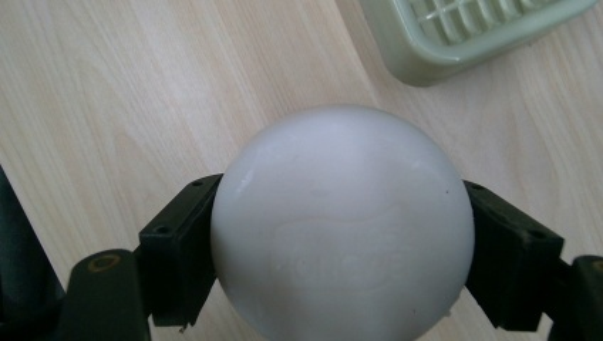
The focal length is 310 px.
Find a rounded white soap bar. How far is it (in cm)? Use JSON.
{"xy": [342, 219], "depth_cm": 6.6}
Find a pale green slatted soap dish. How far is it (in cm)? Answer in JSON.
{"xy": [478, 26], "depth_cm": 13.6}
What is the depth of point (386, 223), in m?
0.07
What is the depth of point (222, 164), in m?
0.16
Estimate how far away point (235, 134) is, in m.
0.16
